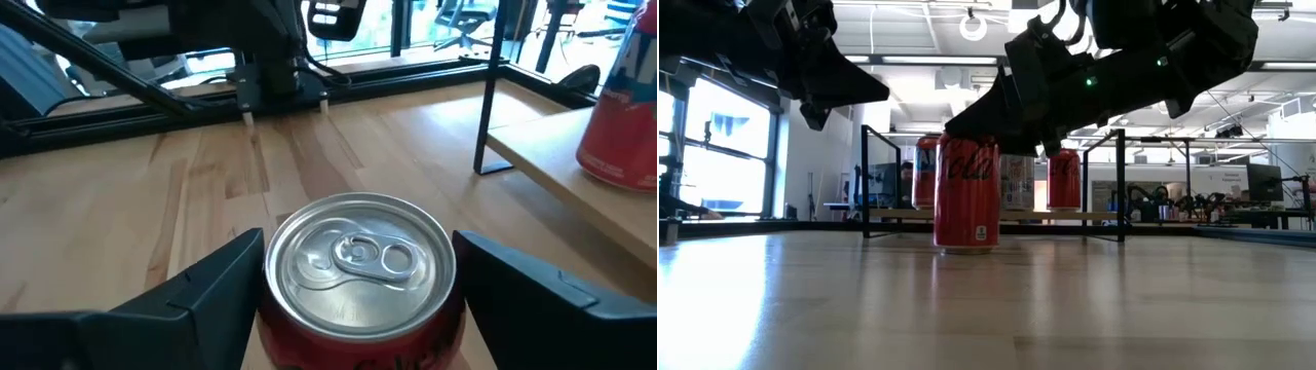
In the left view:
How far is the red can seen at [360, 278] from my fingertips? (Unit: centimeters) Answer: I estimate 2.0 centimeters.
